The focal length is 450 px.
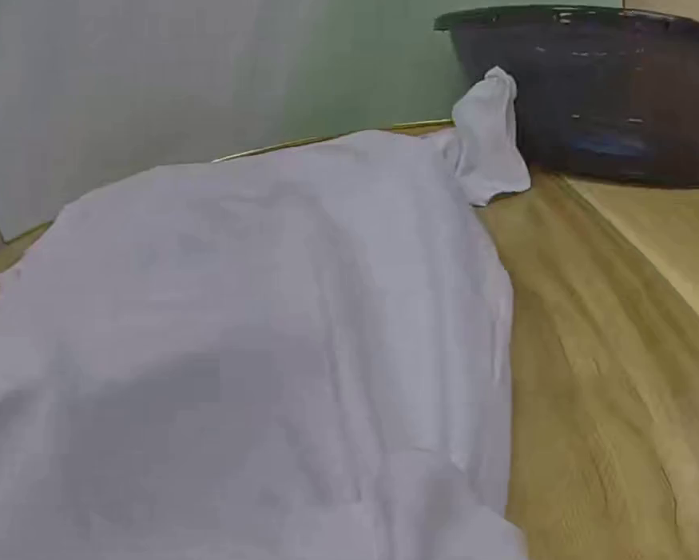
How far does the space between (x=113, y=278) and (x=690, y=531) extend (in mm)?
382

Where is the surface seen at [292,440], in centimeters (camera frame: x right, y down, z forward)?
(-2.2, 5.6, 15.5)

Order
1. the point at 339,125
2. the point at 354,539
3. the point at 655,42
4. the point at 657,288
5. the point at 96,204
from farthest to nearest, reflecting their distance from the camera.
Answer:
1. the point at 339,125
2. the point at 96,204
3. the point at 655,42
4. the point at 657,288
5. the point at 354,539

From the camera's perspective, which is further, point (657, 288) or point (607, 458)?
point (657, 288)

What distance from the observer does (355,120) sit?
0.663 m

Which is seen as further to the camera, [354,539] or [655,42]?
[655,42]

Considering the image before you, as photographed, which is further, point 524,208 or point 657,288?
point 524,208

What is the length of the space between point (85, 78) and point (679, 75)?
2.601 feet

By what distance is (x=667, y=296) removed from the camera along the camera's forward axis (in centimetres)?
20.2

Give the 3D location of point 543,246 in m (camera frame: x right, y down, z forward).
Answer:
(0.119, -0.025, 0.268)

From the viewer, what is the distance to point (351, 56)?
0.620 metres

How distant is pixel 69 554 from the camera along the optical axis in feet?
0.429

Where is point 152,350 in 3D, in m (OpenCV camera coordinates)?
(-0.105, 0.032, 0.228)

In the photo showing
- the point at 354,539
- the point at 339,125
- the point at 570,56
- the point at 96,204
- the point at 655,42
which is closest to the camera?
the point at 354,539

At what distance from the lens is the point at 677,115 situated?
298 mm

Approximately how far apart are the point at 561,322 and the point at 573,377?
4.0cm

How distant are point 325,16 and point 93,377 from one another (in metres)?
0.573

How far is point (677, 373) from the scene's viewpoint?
6.07 inches

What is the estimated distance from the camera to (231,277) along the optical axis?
275mm

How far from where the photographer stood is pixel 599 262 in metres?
0.242

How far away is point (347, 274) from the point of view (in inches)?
9.45

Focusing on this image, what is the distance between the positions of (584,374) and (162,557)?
17.6 centimetres

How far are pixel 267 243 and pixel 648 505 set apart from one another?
10.28 inches
